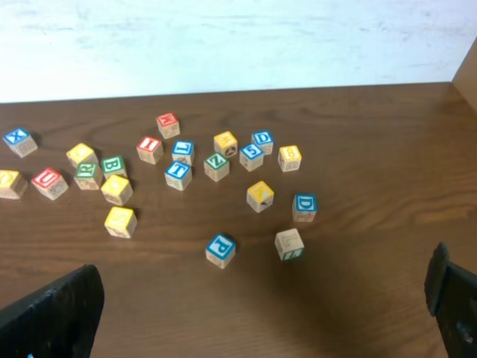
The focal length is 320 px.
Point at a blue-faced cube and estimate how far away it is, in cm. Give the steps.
Position in the image: (178, 172)
Endpoints: (166, 170), (191, 180)
Size in pixels = √((191 - 166)² + (180 - 170)²) = 27 px
True size ≈ 4.1 cm
Depth = focal length × true size / size in pixels = 320 × 4.1 / 27 = 48.6 cm
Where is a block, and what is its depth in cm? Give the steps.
Position in the image: (19, 139)
Endpoints: (13, 131), (27, 154)
Size in pixels = √((27 - 13)² + (154 - 131)²) = 27 px
True size ≈ 4.1 cm
Depth = focal length × true size / size in pixels = 320 × 4.1 / 27 = 48.6 cm
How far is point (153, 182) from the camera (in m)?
0.515
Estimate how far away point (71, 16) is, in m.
0.500
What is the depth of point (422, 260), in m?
0.473
